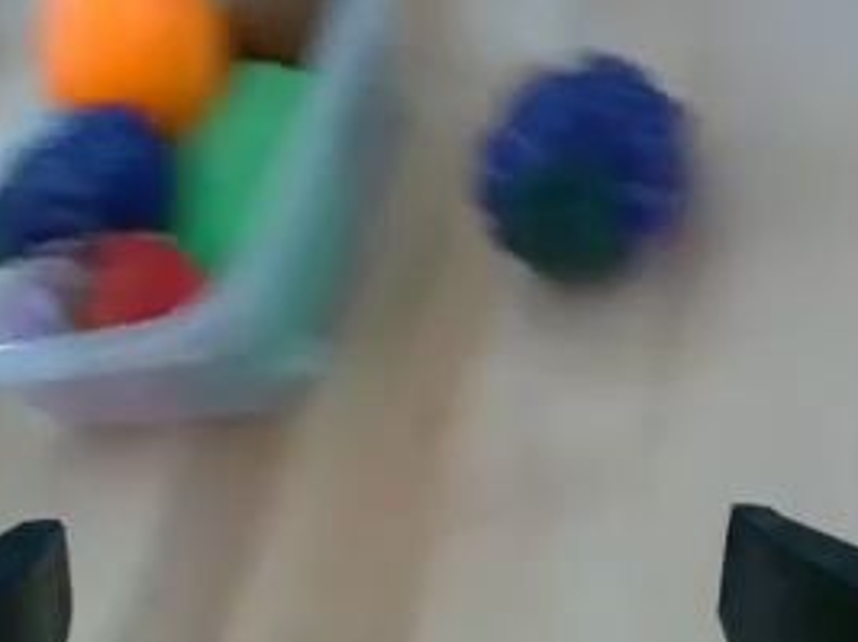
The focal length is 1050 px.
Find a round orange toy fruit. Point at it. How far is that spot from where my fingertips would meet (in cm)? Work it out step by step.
Where the fingertips would meet: at (388, 562), depth ≈ 11.0 cm
Round orange toy fruit: at (133, 24), depth ≈ 27.9 cm
Ahead = object depth - fingertip depth = 27.9 - 11.0 = 16.9 cm
Right of the fingertips ≈ -5.2 cm
Down from the fingertips ≈ -11.4 cm
Total distance = sqrt(ahead^2 + right^2 + down^2) = sqrt(16.9^2 + (-5.2)^2 + (-11.4)^2) = 21.0 cm
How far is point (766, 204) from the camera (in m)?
0.250
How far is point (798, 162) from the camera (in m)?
0.254
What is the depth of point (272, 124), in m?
0.287
